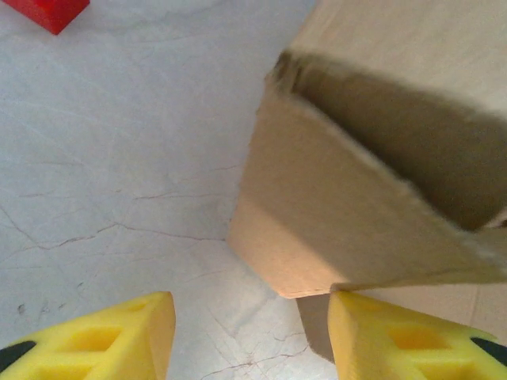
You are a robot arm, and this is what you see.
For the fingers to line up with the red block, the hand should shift 105 mm to the left.
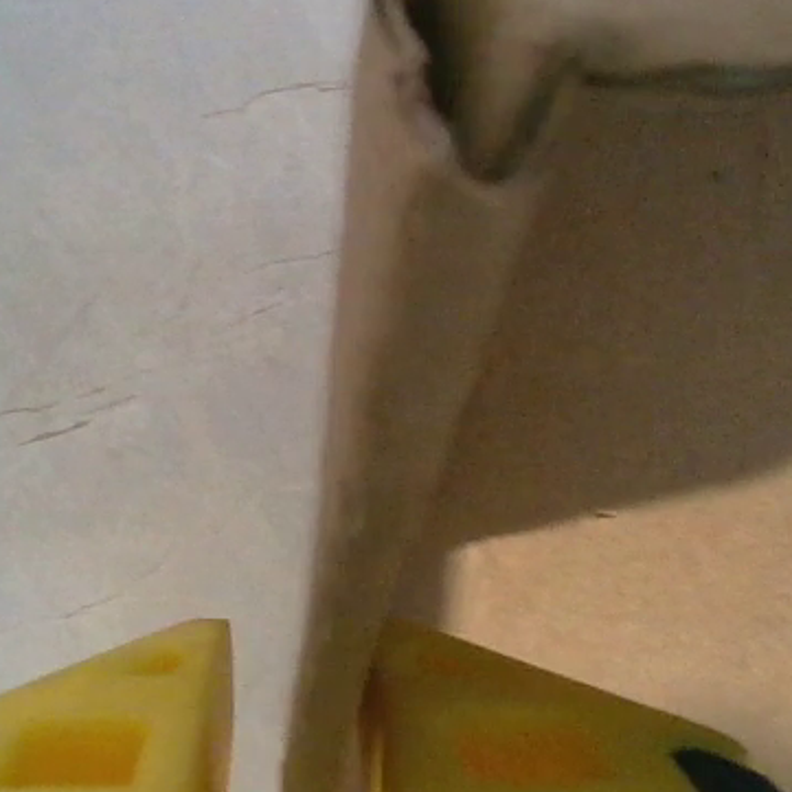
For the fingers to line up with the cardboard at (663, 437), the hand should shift 59 mm to the right.
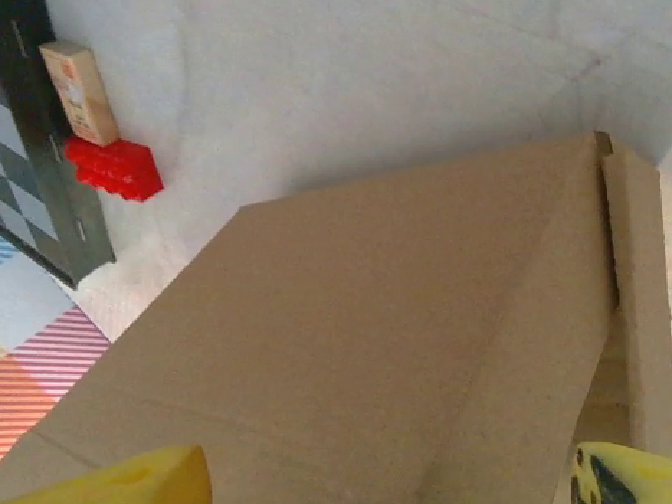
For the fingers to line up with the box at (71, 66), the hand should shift 181 mm to the left.
